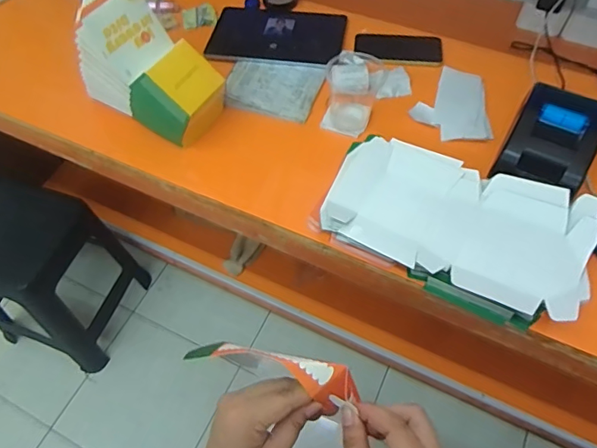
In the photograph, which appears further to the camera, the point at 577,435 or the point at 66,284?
the point at 66,284

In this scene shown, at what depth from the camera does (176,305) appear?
5.011 feet

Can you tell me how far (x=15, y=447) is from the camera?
127.0 centimetres

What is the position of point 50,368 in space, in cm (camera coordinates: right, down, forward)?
(-73.4, 42.8, 136.4)

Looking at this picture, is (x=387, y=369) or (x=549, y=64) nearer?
(x=549, y=64)

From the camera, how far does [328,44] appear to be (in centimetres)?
88.4

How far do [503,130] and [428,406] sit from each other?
0.878m

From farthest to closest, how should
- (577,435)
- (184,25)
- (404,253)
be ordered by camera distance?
(577,435) → (184,25) → (404,253)

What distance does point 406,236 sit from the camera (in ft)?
2.095

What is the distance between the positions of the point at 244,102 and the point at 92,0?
0.884ft

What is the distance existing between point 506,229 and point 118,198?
1.284m

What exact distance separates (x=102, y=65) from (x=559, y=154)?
668 mm

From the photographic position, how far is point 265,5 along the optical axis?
941mm

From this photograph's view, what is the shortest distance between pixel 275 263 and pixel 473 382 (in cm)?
61.6

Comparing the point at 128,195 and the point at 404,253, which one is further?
the point at 128,195

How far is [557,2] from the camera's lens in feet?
2.685

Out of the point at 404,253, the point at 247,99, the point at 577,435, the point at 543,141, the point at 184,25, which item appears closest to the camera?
the point at 404,253

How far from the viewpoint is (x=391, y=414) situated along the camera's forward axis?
1.122ft

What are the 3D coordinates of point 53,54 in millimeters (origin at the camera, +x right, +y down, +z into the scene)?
(-558, -386, 1050)

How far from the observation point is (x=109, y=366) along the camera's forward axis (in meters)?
1.398

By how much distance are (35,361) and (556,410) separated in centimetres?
142.6

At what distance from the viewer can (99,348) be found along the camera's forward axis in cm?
134.8

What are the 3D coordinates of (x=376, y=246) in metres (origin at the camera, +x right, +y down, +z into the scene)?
(0.099, 0.029, 0.617)
